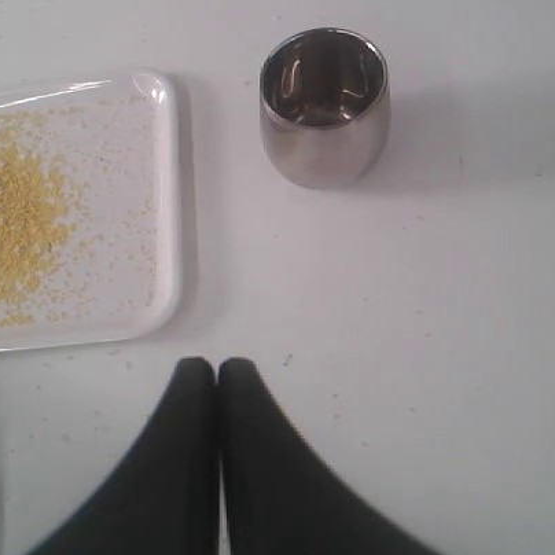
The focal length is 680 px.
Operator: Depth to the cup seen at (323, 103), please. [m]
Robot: 0.427 metres
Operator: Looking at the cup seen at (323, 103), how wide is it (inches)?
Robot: 2.8 inches
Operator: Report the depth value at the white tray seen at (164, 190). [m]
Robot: 0.448 metres
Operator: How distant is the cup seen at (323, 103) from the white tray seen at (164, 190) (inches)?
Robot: 4.6 inches
